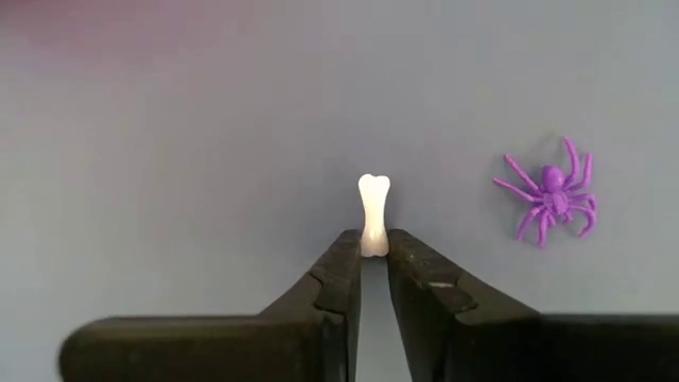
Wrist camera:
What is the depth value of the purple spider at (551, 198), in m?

Its depth is about 0.106 metres.

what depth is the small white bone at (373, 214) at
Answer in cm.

The camera is 10.9 centimetres from the small white bone at (373, 214).

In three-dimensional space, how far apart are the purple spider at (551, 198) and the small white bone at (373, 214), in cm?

They're about 5.5 centimetres apart.

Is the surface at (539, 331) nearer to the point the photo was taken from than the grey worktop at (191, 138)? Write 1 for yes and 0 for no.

1

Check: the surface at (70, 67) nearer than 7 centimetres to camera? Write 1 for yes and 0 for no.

0

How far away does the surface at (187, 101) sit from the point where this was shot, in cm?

About 10.9 centimetres from the camera.

